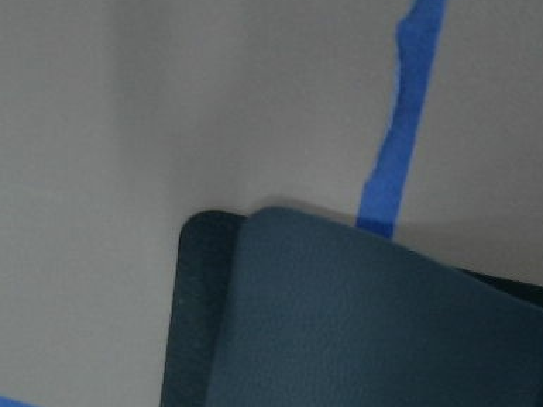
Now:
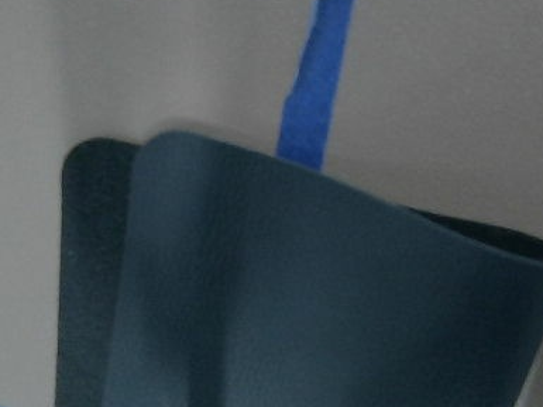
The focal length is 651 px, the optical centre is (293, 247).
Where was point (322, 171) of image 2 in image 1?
[393, 240]
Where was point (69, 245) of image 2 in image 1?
[180, 295]
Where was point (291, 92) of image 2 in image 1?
[369, 177]
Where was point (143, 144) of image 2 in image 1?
[248, 216]
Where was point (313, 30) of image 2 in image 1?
[389, 131]
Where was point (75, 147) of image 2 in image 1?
[192, 217]
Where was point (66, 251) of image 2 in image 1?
[178, 299]
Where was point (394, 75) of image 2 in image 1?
[453, 166]
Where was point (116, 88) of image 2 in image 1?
[227, 171]
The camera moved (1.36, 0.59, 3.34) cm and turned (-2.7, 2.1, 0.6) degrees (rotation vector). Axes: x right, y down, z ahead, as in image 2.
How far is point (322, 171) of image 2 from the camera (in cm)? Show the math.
Match in image 1: (393, 240)
Lens distortion: small
Corrected for the turn = (393, 240) rotated by (2.7, -2.1, -0.6) degrees = (369, 208)
Shift in x = 369 - 322 = 47 px
Pixels from centre = 369 - 293 = 76 px
Depth = (focal length * move right - pixels from centre * move ahead) / shift = (651 * 1.36 - 76 * 3.34) / 47 = (885.36 - 253.84) / 47 = 631.52 / 47 = 13.4 cm
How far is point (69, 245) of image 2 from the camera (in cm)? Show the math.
Match in image 1: (180, 295)
Lens distortion: small
Corrected for the turn = (180, 295) rotated by (2.7, -2.1, -0.6) degrees = (156, 266)
Shift in x = 156 - 69 = 87 px
Pixels from centre = 156 - 293 = -137 px
Depth = (focal length * move right - pixels from centre * move ahead) / shift = (651 * 1.36 - (-137) * 3.34) / 87 = (885.36 - (-457.58)) / 87 = 1342.94 / 87 = 15.4 cm
